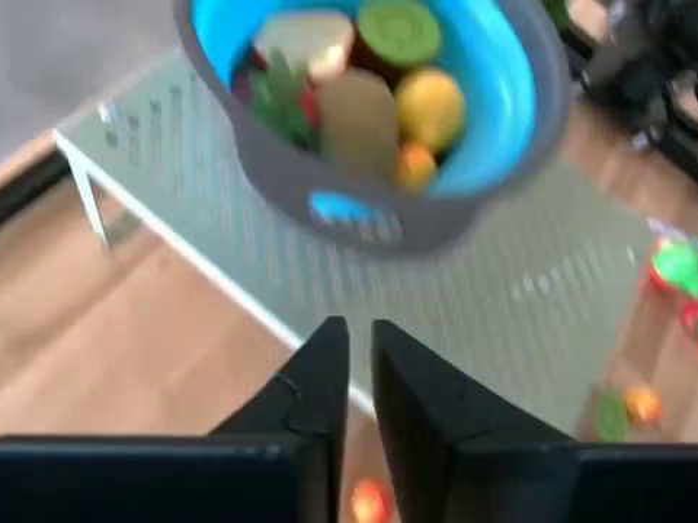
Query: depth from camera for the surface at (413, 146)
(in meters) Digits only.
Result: 0.270
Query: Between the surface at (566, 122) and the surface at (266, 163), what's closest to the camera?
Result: surface at (266, 163)
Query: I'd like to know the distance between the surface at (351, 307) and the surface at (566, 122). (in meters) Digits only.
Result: 0.141
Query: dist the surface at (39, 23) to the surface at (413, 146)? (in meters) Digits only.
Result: 1.587
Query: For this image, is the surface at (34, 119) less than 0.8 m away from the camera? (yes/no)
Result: No.
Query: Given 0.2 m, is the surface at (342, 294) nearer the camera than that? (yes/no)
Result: No.
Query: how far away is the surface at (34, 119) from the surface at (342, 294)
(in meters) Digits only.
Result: 1.368
